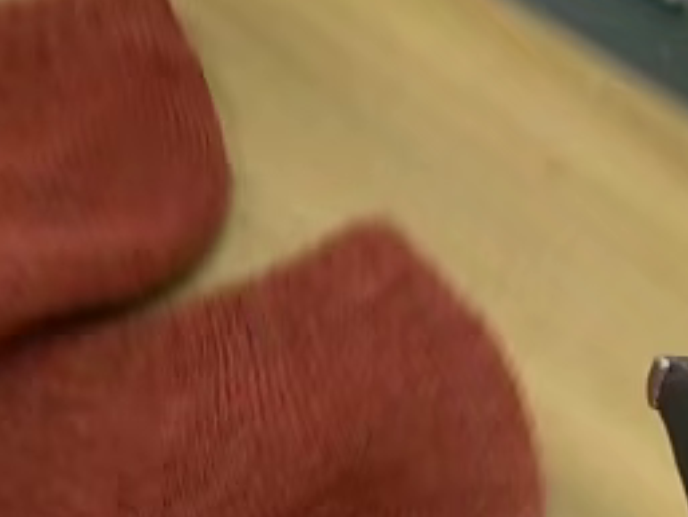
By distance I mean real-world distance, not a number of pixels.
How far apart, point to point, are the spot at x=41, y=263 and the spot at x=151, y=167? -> 0.024 meters.
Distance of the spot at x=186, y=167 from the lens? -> 0.166 meters.
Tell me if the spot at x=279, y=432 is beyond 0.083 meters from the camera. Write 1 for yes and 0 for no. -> 1
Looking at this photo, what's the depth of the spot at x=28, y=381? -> 0.145 meters.
